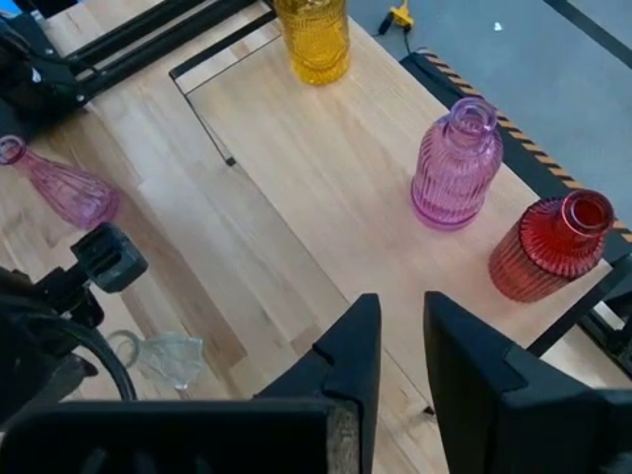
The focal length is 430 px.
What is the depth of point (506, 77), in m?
1.645
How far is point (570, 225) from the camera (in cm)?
25.1
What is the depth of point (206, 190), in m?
0.567
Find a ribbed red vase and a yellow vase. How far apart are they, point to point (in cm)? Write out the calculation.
Ribbed red vase: pixel (551, 249), depth: about 27.3 cm
Yellow vase: pixel (316, 71), depth: about 42.3 cm
Offset in the image plane: about 24.0 cm
Depth offset = 42.3 - 27.3 = 15.0 cm
Distance = sqrt(offset in the image plane^2 + depth offset^2) = sqrt(24.0^2 + 15.0^2) = 28.3 cm
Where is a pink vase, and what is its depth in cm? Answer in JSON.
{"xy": [79, 195], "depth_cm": 50.7}
